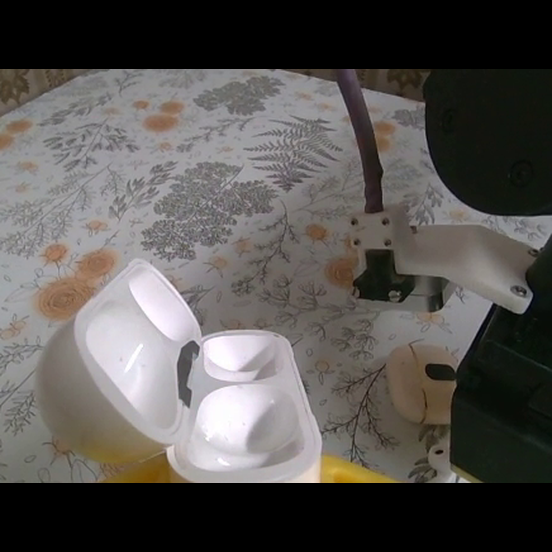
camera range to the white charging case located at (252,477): 5.9 centimeters
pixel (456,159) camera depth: 13.4 centimeters
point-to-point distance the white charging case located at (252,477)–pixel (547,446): 17.2 centimeters
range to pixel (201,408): 7.2 centimeters
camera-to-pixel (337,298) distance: 37.8 centimeters
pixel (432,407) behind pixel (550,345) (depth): 10.9 centimeters
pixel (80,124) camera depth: 55.4 centimeters
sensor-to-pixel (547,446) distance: 18.9 centimeters
